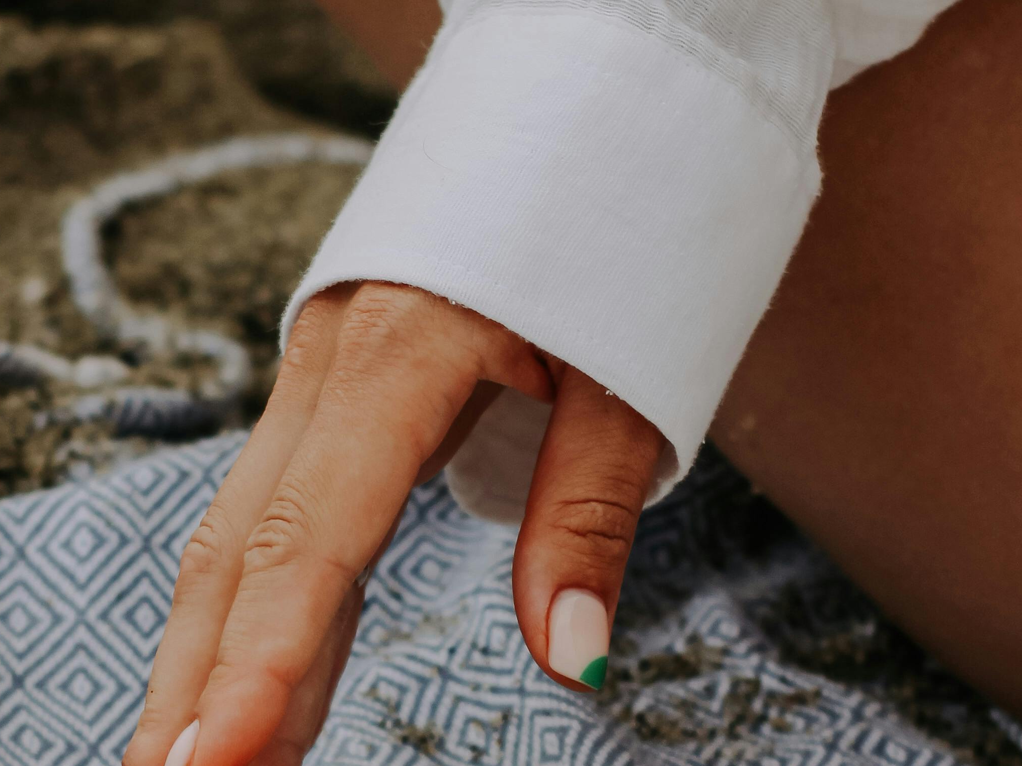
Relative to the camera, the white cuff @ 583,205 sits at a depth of 69.3 centimeters.
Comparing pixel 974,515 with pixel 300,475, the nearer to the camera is pixel 300,475.
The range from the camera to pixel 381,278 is 69.4 centimeters.
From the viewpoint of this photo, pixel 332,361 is 70.5 centimeters away.
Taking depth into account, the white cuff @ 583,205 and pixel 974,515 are 16.6 centimeters apart.
